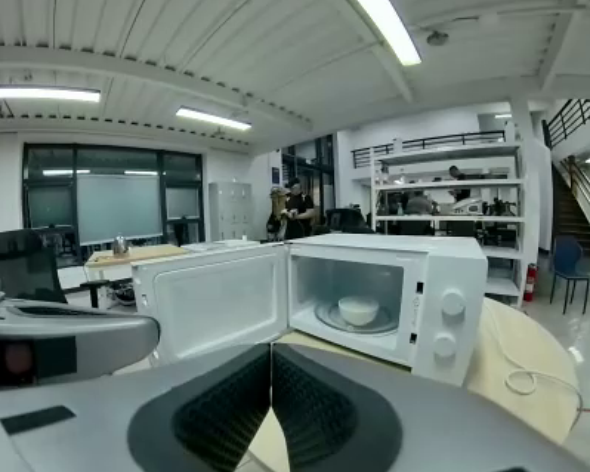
[request] Could you estimate how far pixel (468, 139) is from the camera? No need to be exact.
[reply] 15 ft
[request] Between pixel (195, 271) and the bowl at (358, 309), what's closest to the camera?
[reply] pixel (195, 271)
[request] How far from the camera would you say pixel (337, 96) is? No need to be exact.
[reply] 10 ft
[request] Distance of pixel (278, 99) from the lens? No need to be exact.
[reply] 10 ft
[request] I'd like the distance from the camera to pixel (221, 209). No need to be exact.
[reply] 14 ft
[request] In this photo, does pixel (388, 249) lie less than 0.67 ft from the point the shot was taken from? Reply YES or NO.
[reply] NO
[request] How far from the camera would you say pixel (129, 46) is? No need to be exact.
[reply] 5 ft
